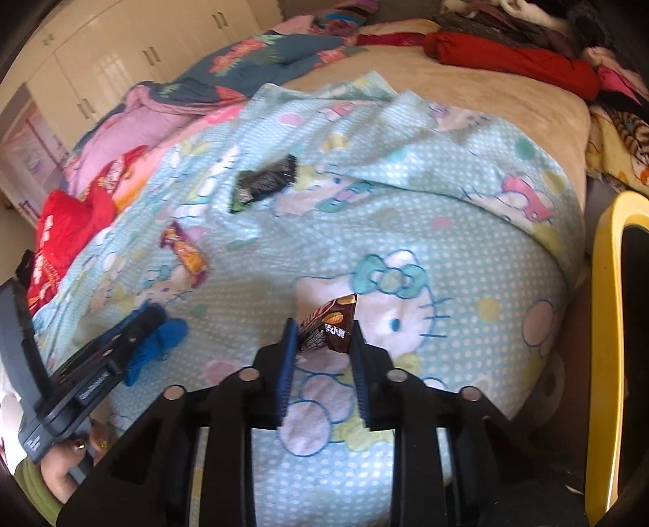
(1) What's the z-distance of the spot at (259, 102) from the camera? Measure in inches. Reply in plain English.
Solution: The spot at (259, 102) has a depth from the camera of 15.7 in.
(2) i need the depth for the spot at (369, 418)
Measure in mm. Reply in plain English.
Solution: The spot at (369, 418) appears at a camera distance of 64 mm.
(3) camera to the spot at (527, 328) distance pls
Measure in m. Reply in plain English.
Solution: The z-distance from the camera to the spot at (527, 328) is 0.110 m.
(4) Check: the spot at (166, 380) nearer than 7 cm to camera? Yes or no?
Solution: no
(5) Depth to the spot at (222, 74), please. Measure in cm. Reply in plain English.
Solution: The depth of the spot at (222, 74) is 59.8 cm.
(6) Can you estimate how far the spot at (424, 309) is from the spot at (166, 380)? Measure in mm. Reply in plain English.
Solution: As the crow flies, the spot at (166, 380) to the spot at (424, 309) is 191 mm.
